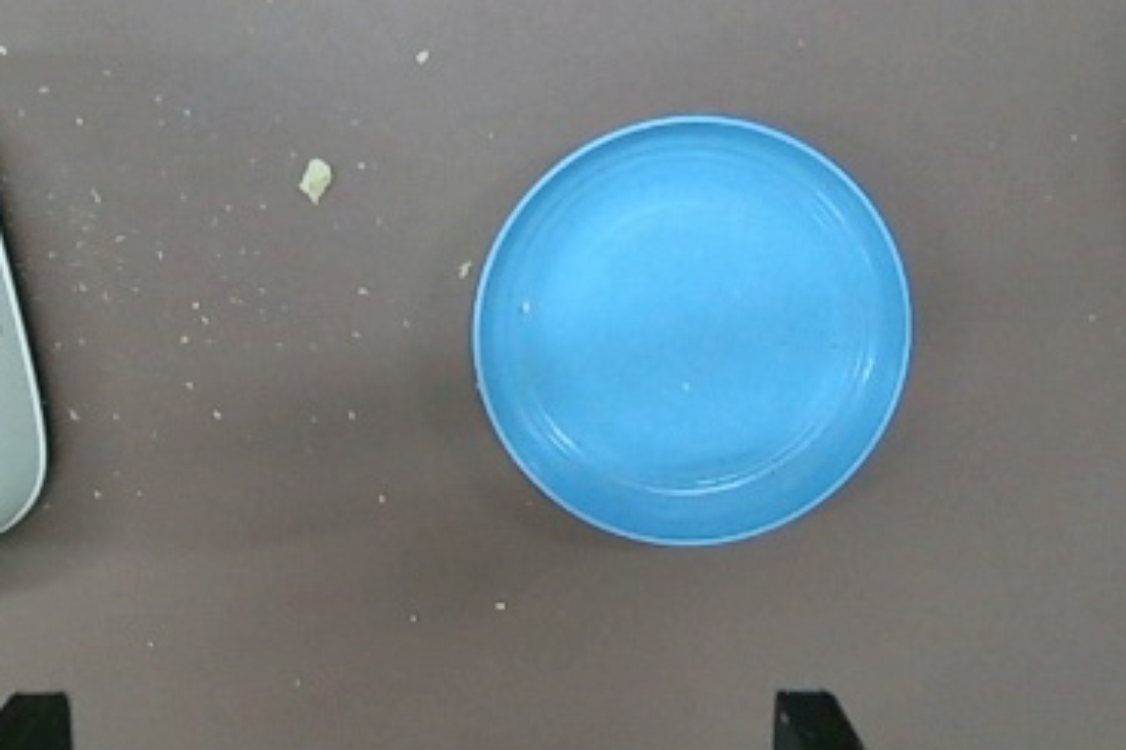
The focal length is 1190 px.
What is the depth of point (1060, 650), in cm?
57.9
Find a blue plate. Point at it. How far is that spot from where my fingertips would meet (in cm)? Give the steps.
Where the fingertips would meet: pixel (427, 715), depth ≈ 16.4 cm
Blue plate: pixel (693, 329), depth ≈ 55.4 cm
Forward = object depth - fingertip depth = 55.4 - 16.4 = 39.0 cm
Right of the fingertips ≈ 9.9 cm
Down from the fingertips ≈ -3.3 cm
Straight-line distance = sqrt(forward^2 + right^2 + down^2) = sqrt(39.0^2 + 9.9^2 + (-3.3)^2) = 40.4 cm
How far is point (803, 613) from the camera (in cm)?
57.9
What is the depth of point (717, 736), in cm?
59.0
